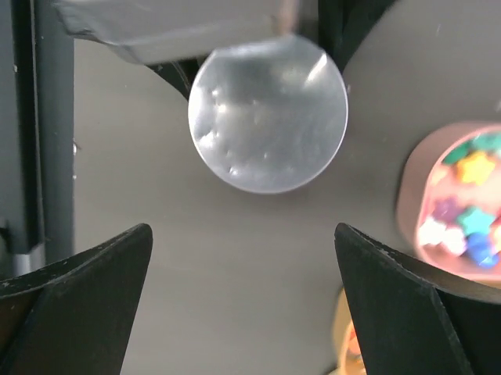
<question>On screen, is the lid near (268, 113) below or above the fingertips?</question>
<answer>above</answer>
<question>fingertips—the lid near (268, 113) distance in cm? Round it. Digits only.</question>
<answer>6</answer>
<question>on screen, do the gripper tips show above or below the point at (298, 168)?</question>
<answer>below</answer>
